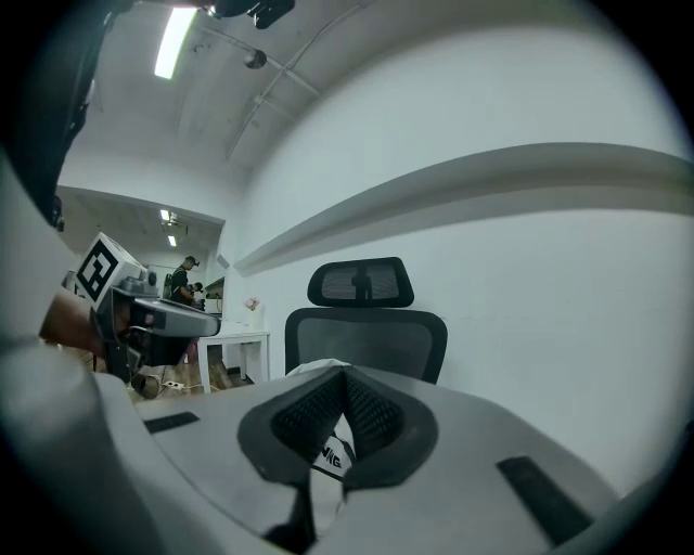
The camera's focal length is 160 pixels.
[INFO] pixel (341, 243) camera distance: 88 centimeters
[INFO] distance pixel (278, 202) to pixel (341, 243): 70 centimeters
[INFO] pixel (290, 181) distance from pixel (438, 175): 102 centimeters
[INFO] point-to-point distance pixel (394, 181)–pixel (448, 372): 70 centimeters
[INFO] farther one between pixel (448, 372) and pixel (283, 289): pixel (283, 289)
